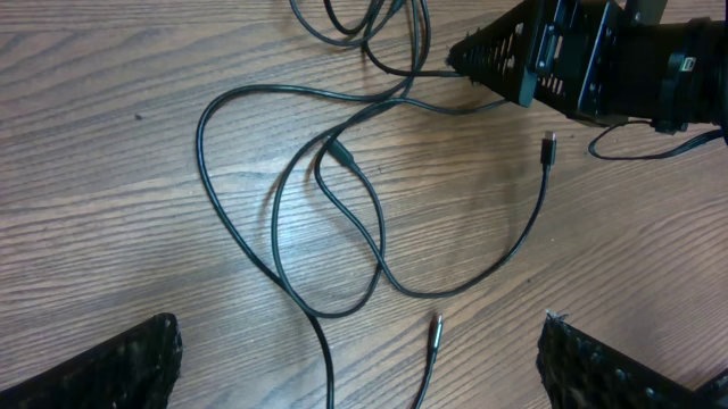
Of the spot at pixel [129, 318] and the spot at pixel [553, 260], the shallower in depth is the spot at pixel [129, 318].
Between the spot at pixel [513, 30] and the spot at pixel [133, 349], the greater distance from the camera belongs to the spot at pixel [513, 30].
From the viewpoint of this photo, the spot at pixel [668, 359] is forty-three centimetres away.
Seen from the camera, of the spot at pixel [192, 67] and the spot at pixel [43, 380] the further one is the spot at pixel [192, 67].
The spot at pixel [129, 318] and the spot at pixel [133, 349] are twenty-two centimetres apart.
